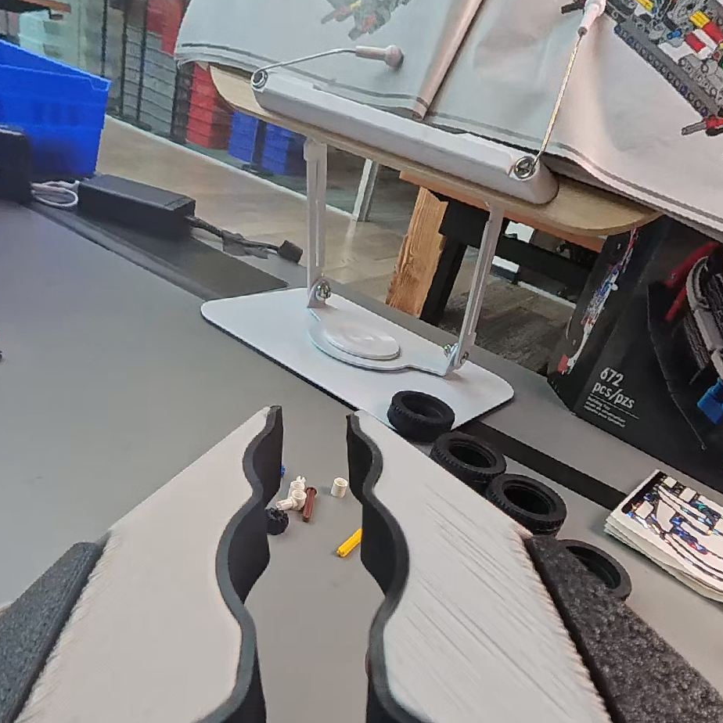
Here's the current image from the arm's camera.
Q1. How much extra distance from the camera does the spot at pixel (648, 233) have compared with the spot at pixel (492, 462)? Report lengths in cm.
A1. 11.7 cm

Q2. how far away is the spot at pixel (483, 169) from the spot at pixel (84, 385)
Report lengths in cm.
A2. 25.6 cm

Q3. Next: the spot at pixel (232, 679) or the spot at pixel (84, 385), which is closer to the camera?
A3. the spot at pixel (232, 679)

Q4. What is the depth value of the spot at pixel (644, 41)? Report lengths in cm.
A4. 37.2 cm

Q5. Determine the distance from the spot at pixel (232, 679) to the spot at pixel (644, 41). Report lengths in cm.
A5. 39.3 cm

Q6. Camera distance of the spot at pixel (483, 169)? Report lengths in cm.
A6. 38.0 cm

